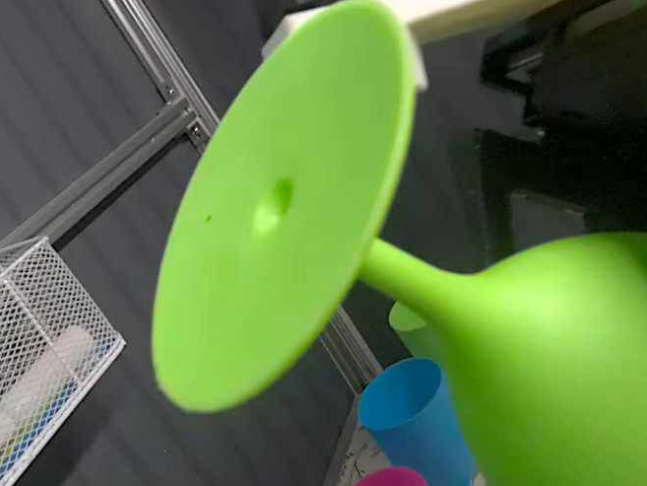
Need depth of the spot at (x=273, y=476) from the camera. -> Maybe 81.4 cm.
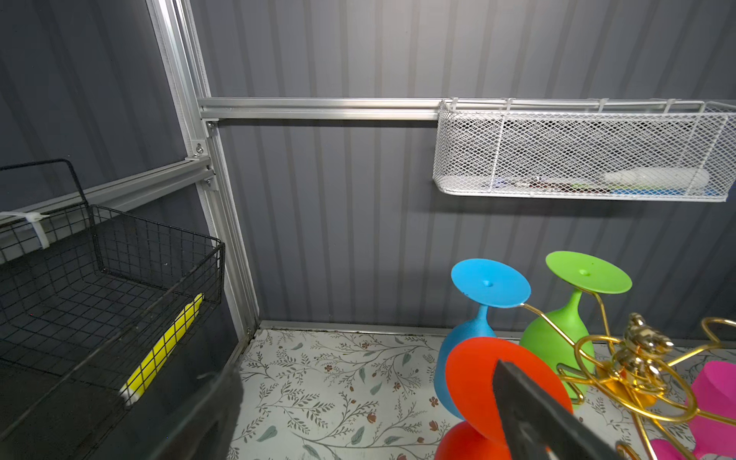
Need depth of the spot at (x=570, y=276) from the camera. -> Maybe 28.0 cm.
